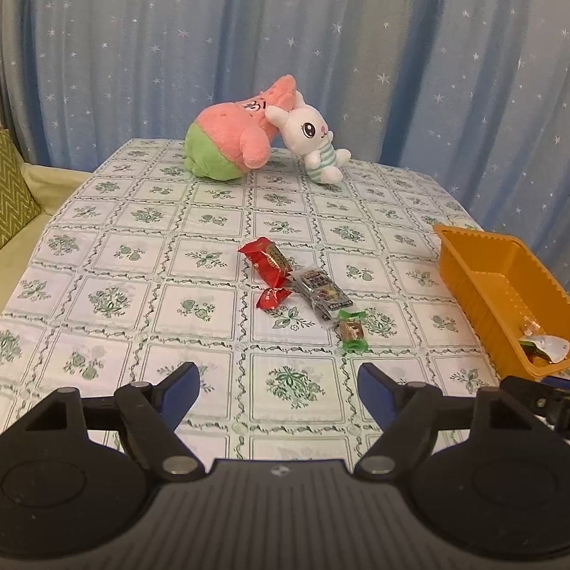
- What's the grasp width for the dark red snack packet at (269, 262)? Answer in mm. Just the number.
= 35
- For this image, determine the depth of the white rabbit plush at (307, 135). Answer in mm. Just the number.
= 548
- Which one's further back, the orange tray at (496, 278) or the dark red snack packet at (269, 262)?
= orange tray
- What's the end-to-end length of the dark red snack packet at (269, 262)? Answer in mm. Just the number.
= 59
